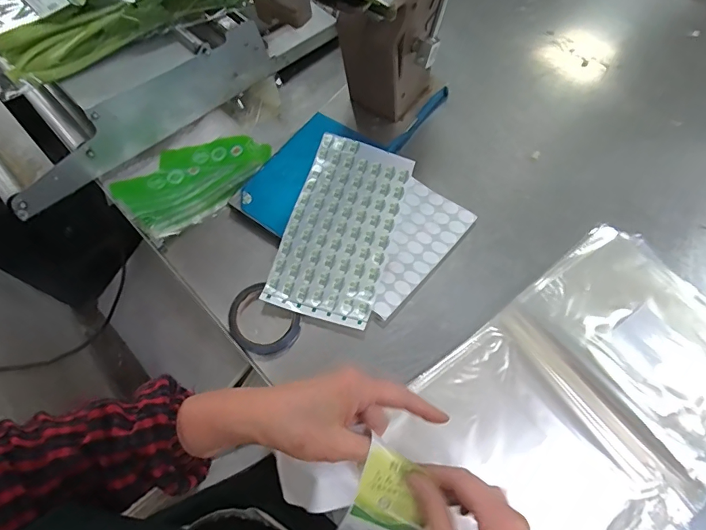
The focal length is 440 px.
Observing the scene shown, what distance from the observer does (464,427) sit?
495 mm

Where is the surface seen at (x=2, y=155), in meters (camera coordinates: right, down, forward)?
(-0.469, -0.146, 0.590)

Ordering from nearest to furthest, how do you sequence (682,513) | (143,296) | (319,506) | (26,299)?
(319,506) → (682,513) → (26,299) → (143,296)

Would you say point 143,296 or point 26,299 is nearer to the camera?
point 26,299

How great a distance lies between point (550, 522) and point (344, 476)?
251 mm

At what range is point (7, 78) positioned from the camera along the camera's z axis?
515mm

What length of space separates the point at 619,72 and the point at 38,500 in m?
0.939

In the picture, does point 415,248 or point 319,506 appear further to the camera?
point 415,248

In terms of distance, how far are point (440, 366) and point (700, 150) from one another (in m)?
0.526

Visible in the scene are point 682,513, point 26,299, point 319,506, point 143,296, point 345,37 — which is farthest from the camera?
point 143,296

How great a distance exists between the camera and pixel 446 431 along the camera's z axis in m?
0.495

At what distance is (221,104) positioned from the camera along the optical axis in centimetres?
68.3

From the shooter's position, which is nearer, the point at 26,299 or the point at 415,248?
the point at 415,248

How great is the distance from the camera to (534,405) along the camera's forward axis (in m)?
0.495

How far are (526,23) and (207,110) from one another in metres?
0.579

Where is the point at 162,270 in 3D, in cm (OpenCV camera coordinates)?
(-49.9, 1.4, 115.3)

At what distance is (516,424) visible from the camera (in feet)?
1.608

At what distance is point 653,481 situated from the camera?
1.494ft

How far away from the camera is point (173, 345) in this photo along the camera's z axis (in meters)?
1.181

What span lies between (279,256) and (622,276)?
1.433ft

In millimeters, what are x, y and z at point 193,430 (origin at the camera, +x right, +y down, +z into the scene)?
(-117, 121, 324)

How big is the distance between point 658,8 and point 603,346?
0.689m

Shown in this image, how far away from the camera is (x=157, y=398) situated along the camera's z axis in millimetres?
328
